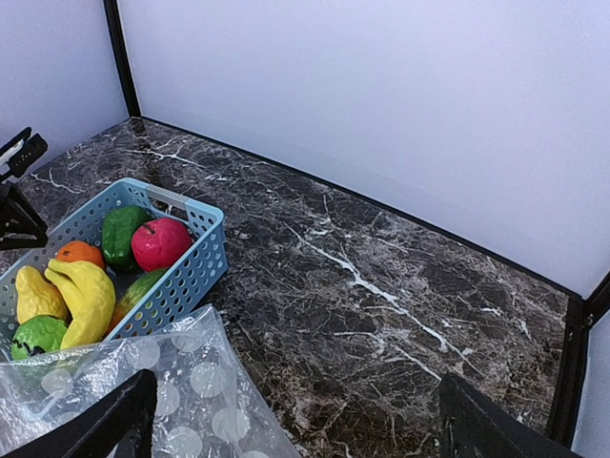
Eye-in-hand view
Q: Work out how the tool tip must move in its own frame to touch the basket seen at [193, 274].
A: left by 11.2 cm / down by 10.3 cm / forward by 22.3 cm
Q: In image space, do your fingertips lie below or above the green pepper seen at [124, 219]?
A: below
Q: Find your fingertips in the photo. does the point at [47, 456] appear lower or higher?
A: lower
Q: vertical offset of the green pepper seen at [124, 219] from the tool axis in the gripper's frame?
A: down by 6.8 cm
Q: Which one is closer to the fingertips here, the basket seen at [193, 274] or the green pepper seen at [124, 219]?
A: basket
